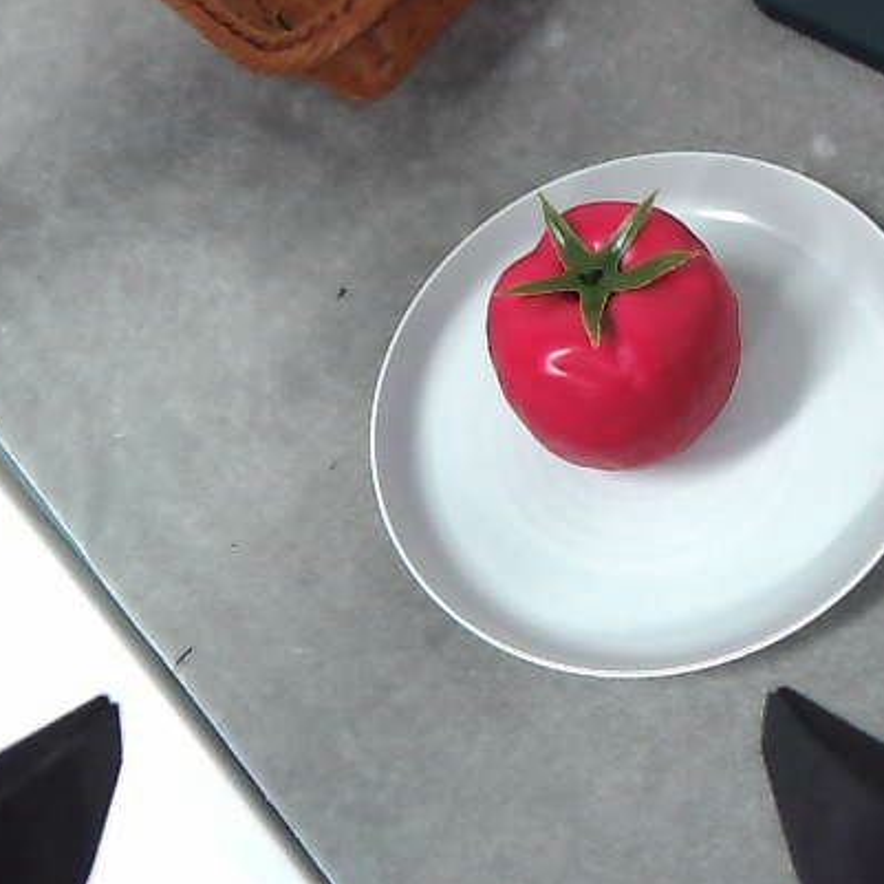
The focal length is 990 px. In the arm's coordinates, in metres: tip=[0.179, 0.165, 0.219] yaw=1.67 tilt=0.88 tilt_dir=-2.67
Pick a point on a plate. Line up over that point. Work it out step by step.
Plate: pixel (677, 565)
Going straight down, the gripper lands at: (713, 852)
Offset right in the image ≈ 0.000 m
Offset up in the image ≈ 0.086 m
Image right, in the arm's axes = (cos(yaw), sin(yaw)) = (cos(1.67), sin(1.67)) = (-0.099, 0.995)
Image up, in the arm's axes = (-sin(yaw), cos(yaw)) = (-0.995, -0.099)
Move = offset right × image right + offset up × image up = 0.000 × (-0.099, 0.995) + 0.086 × (-0.995, -0.099) = (-0.086, -0.009) m
Target = tip + move = (0.179, 0.165) + (-0.086, -0.009) = (0.093, 0.156) m
Distance to move = √((-0.086)² + (-0.009)²) = 0.086 m
Lined up already (within 0.02 m)? 0.086 ≥ 0.02, so no
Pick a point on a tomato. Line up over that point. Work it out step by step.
Tomato: pixel (613, 322)
Going straight down, the gripper lands at: (713, 852)
Offset right in the image ≈ -0.001 m
Offset up in the image ≈ 0.137 m
Image right, in the arm's axes = (cos(yaw), sin(yaw)) = (cos(1.67), sin(1.67)) = (-0.099, 0.995)
Image up, in the arm's axes = (-sin(yaw), cos(yaw)) = (-0.995, -0.099)
Move = offset right × image right + offset up × image up = -0.001 × (-0.099, 0.995) + 0.137 × (-0.995, -0.099) = (-0.136, -0.015) m
Target = tip + move = (0.179, 0.165) + (-0.136, -0.015) = (0.043, 0.150) m
Distance to move = √((-0.136)² + (-0.015)²) = 0.137 m
Lined up already (within 0.02 m)? 0.137 ≥ 0.02, so no
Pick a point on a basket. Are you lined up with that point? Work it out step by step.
Basket: pixel (345, 23)
Going straight down, the gripper lands at: (713, 852)
Offset right in the image ≈ -0.092 m
Offset up in the image ≈ 0.289 m
Image right, in the arm's axes = (cos(yaw), sin(yaw)) = (cos(1.67), sin(1.67)) = (-0.099, 0.995)
Image up, in the arm's axes = (-sin(yaw), cos(yaw)) = (-0.995, -0.099)
Move = offset right × image right + offset up × image up = -0.092 × (-0.099, 0.995) + 0.289 × (-0.995, -0.099) = (-0.278, -0.120) m
Target = tip + move = (0.179, 0.165) + (-0.278, -0.120) = (-0.099, 0.045) m
Distance to move = √((-0.278)² + (-0.120)²) = 0.303 m
Lined up (within 0.02 m)? 0.303 ≥ 0.02, so no
